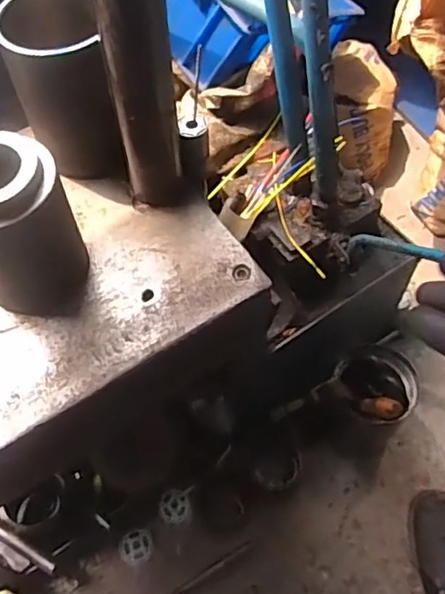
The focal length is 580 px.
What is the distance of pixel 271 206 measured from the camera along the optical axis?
30.10 inches

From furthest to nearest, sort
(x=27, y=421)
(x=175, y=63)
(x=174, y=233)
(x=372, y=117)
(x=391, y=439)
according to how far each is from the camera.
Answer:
1. (x=372, y=117)
2. (x=391, y=439)
3. (x=175, y=63)
4. (x=174, y=233)
5. (x=27, y=421)

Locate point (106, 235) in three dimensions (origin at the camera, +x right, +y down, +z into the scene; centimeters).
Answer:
(-13.3, -7.2, 65.1)

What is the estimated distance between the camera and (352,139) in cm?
113.2

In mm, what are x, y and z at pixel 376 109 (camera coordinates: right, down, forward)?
(300, -370, 1131)

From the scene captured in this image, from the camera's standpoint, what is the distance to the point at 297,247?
74.4 centimetres

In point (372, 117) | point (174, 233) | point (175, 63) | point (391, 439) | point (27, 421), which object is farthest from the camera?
point (372, 117)

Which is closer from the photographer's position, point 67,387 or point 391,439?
point 67,387

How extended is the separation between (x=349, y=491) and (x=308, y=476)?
0.068 meters

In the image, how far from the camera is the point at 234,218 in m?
0.753

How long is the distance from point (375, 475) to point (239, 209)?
49.1 cm

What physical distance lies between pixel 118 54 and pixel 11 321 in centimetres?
29.3

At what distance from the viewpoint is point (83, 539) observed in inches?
35.57

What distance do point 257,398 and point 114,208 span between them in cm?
38.3

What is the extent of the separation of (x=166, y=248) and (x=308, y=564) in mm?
540

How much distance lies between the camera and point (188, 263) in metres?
0.634

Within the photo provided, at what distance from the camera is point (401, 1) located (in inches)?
34.61

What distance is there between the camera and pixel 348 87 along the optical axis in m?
1.108

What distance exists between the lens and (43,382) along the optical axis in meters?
0.567

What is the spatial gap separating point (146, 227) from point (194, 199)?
0.226ft

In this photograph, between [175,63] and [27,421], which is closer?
[27,421]

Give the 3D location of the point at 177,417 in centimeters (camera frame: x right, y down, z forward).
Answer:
(-6.7, 17.3, 86.5)

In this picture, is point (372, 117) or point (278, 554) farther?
point (372, 117)
